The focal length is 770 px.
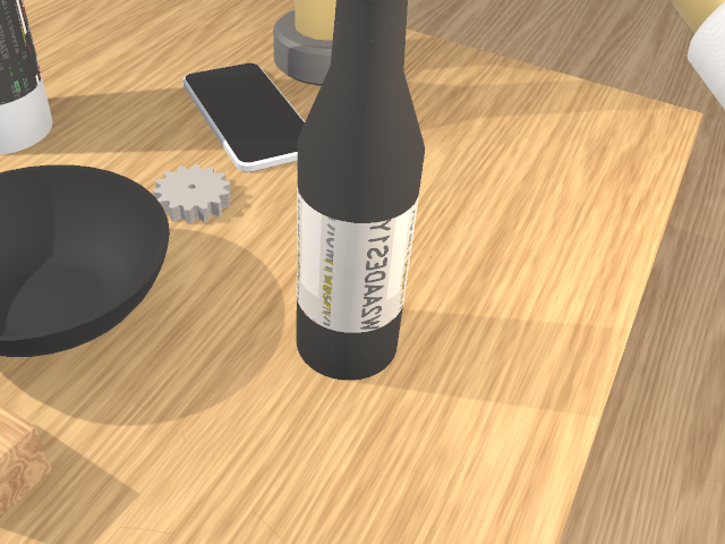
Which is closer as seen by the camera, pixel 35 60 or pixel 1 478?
pixel 1 478

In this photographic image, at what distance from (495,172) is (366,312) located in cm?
23.8

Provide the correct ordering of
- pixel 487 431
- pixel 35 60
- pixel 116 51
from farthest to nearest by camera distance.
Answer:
pixel 116 51 > pixel 35 60 > pixel 487 431

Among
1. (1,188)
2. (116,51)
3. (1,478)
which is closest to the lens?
(1,478)

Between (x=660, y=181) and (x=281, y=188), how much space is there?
0.960ft

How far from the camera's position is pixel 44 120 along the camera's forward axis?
58.1 centimetres

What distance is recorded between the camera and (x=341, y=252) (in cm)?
36.7

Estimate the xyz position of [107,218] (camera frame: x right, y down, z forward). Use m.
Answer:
(-0.162, -0.034, 0.485)

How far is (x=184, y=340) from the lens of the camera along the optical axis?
1.465ft

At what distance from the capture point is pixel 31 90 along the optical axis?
1.825 ft

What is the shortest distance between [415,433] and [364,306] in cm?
7.6

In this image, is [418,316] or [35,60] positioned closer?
[418,316]

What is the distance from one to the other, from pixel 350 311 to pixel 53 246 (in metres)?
0.214

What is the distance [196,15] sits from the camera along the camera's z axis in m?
0.751

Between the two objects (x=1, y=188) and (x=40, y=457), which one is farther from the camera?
(x=1, y=188)

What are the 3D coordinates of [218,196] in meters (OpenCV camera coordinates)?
(-0.099, -0.052, 0.527)

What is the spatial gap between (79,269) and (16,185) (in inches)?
2.55

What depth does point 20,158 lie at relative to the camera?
56.4 centimetres

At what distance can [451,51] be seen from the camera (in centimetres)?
72.9

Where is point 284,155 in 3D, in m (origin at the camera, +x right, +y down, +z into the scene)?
(-0.058, -0.087, 0.574)

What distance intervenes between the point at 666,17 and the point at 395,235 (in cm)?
225.6

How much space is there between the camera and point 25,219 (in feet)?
1.580

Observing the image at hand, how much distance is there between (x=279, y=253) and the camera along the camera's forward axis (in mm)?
506
